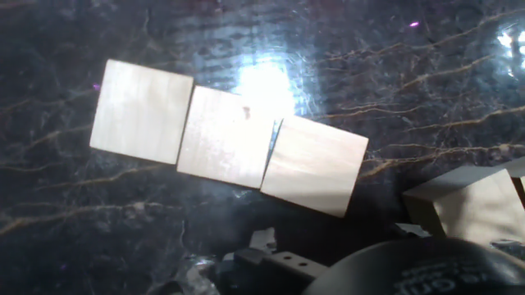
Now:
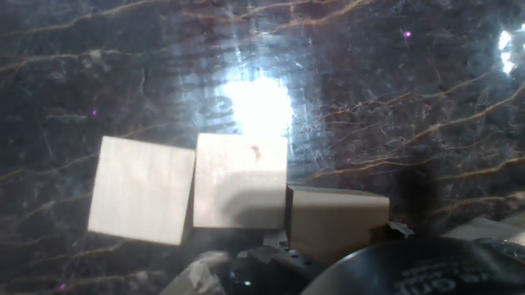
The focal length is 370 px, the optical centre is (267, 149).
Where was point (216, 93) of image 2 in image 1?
[216, 36]
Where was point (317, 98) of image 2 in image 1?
[312, 45]
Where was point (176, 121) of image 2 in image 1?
[177, 61]
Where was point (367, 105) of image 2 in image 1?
[358, 53]
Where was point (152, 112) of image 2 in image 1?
[154, 51]
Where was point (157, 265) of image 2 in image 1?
[154, 197]
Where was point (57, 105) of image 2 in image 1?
[66, 40]
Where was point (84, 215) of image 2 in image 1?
[86, 143]
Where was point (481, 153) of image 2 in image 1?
[466, 104]
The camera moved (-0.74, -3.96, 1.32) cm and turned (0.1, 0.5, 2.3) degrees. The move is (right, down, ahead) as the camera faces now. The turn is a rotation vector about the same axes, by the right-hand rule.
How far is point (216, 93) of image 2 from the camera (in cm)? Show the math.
In image 1: (216, 36)
Lens distortion: small
With the camera's turn undone = (216, 36) rotated by (-0.1, -0.5, -2.3) degrees = (208, 39)
Disparity in y = 39 − 93 = -54 px
Pixels from centre = 39 − 149 = -110 px
Depth = (focal length × move down − pixels from centre × move ahead) / disparity = (370 × (-3.96) − (-110) × 1.32) / (-54) = (-1465.2 − (-145.2)) / (-54) = -1320 / (-54) = 24.4 cm
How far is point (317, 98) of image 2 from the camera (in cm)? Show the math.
In image 1: (312, 45)
Lens distortion: small
With the camera's turn undone = (312, 45) rotated by (-0.1, -0.5, -2.3) degrees = (305, 44)
Disparity in y = 44 − 98 = -54 px
Pixels from centre = 44 − 149 = -105 px
Depth = (focal length × move down − pixels from centre × move ahead) / disparity = (370 × (-3.96) − (-105) × 1.32) / (-54) = (-1465.2 − (-138.6)) / (-54) = -1326.6 / (-54) = 24.6 cm
